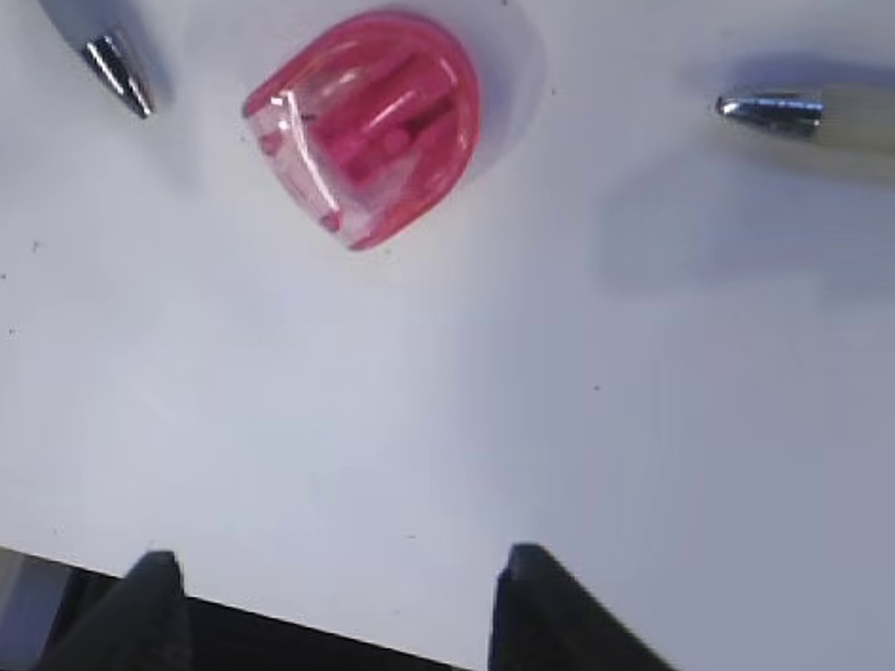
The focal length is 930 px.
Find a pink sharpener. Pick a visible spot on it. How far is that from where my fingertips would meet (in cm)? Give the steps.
Where the fingertips would meet: at (333, 573), depth ≈ 12.1 cm
Pink sharpener: at (363, 126), depth ≈ 16.6 cm
Forward = object depth − fingertip depth = 16.6 − 12.1 = 4.5 cm
Right of the fingertips ≈ 0.5 cm
Down from the fingertips ≈ -7.1 cm
Straight-line distance = √(forward² + right² + down²) = √(4.5² + 0.5² + (-7.1)²) = 8.4 cm
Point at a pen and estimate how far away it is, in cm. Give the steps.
Position in the image: (846, 116)
Edge pixels: (829, 146), (834, 86)
Apparent span = √((834 − 829)² + (146 − 86)²) = 60 px
Physical span ≈ 1.0 cm
Distance from the camera = focal length × physical span ÷ apparent span = 930 × 1.0 ÷ 60 = 15.5 cm
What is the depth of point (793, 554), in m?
0.213
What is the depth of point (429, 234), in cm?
19.1
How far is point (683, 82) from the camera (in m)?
0.170
